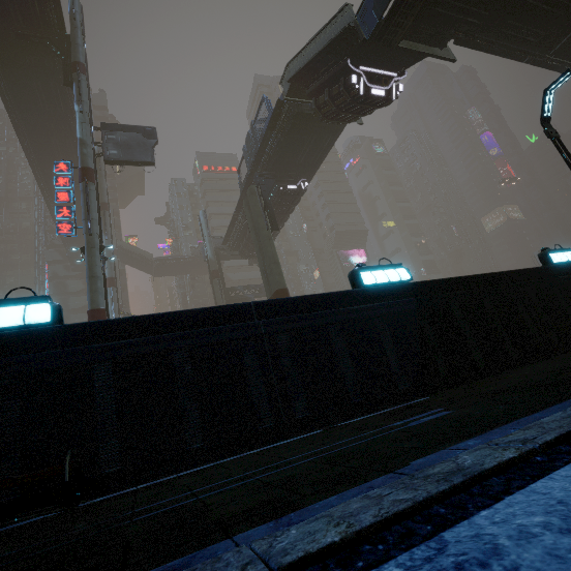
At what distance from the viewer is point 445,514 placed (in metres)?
1.13

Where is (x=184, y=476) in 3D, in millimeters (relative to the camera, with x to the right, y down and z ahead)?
(-1052, 1979, 3364)

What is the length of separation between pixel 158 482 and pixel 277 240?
69215mm

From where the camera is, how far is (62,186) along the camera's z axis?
1882cm

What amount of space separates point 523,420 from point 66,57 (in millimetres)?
32149

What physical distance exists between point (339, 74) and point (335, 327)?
649 inches

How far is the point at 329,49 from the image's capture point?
16.1 m

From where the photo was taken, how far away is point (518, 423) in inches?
80.8

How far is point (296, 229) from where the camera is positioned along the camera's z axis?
3022 inches

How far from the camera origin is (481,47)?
1771 centimetres

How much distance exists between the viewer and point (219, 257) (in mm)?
41408

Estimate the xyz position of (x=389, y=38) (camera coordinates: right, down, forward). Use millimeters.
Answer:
(4346, -10406, 14324)

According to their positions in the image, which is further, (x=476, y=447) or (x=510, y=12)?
(x=510, y=12)

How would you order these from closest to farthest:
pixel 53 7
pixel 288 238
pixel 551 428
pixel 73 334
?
1. pixel 551 428
2. pixel 73 334
3. pixel 53 7
4. pixel 288 238

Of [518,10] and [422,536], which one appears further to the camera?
[518,10]

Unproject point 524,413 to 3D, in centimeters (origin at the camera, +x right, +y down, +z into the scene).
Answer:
(161, 86, 230)

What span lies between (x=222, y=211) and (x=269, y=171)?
44157 mm

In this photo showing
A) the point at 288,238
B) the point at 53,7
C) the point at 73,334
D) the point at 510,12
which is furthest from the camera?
the point at 288,238

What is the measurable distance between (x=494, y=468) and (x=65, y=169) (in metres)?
24.1

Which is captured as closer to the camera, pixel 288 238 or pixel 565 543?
pixel 565 543

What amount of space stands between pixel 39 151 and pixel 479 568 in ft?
139

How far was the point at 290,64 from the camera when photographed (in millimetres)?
19949

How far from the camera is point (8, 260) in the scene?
75796 mm
